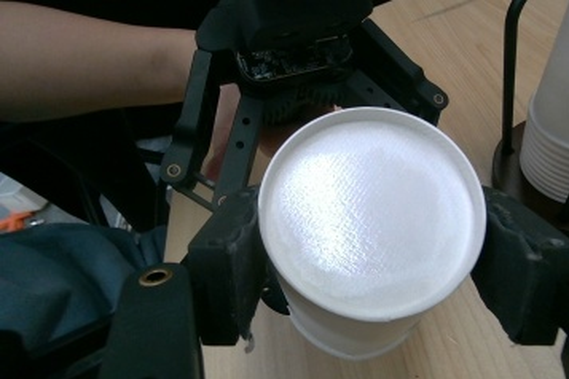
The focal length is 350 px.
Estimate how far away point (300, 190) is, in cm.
8.7
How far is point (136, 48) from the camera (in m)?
0.24
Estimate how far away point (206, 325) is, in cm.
7.2
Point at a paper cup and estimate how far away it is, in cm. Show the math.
Position in the image: (372, 206)
Endpoints: (285, 143), (439, 302)
Size in pixels = sqrt((439 - 285)^2 + (302 - 143)^2) = 221 px
Actual size: about 5.3 cm
Distance = focal length * actual size / size in pixels = 350 * 5.3 / 221 = 8.4 cm
